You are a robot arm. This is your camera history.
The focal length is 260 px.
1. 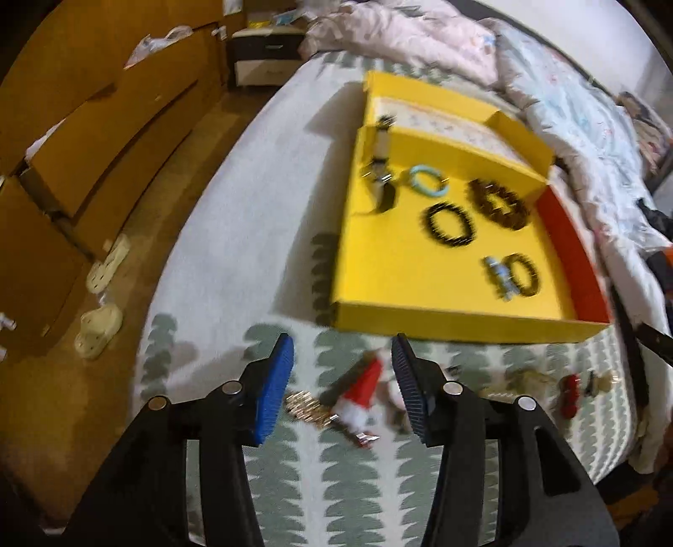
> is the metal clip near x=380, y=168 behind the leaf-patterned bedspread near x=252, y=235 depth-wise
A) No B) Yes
B) Yes
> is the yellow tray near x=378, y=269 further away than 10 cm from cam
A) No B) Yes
B) Yes
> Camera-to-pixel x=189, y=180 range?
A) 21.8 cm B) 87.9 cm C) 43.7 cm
B) 87.9 cm
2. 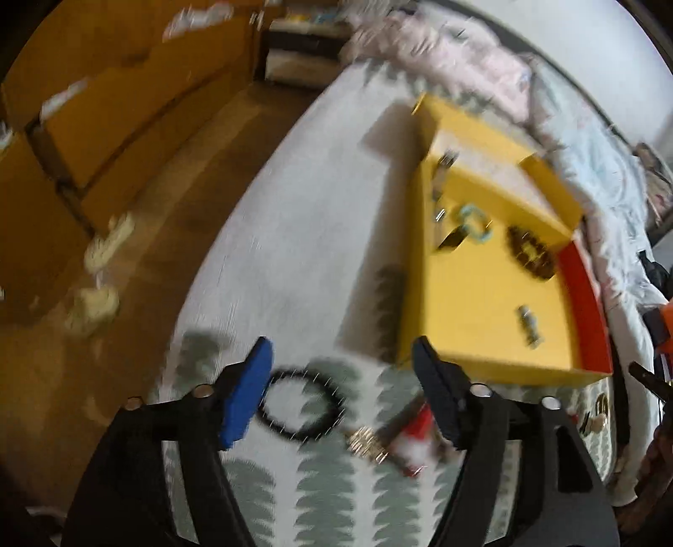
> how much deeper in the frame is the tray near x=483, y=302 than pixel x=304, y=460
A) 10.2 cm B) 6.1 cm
A) 10.2 cm
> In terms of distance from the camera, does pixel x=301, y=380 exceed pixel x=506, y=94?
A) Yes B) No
B) No
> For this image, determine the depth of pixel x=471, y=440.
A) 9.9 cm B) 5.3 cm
B) 5.3 cm
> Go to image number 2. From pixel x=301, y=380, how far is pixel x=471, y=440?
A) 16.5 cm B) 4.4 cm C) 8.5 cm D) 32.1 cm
A) 16.5 cm
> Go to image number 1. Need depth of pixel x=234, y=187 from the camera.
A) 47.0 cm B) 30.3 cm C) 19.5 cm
B) 30.3 cm
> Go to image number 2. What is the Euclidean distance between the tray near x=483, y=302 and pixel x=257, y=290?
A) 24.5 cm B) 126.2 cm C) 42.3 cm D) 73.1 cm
A) 24.5 cm
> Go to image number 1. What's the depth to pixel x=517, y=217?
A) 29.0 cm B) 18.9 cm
A) 29.0 cm
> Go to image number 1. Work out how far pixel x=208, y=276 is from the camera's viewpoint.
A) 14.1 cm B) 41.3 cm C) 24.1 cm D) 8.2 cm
C) 24.1 cm
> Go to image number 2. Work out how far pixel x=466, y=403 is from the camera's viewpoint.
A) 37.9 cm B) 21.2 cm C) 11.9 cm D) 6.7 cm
D) 6.7 cm
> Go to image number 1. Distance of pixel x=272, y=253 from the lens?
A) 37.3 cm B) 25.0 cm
B) 25.0 cm
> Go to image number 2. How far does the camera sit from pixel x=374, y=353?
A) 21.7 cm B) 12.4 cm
A) 21.7 cm
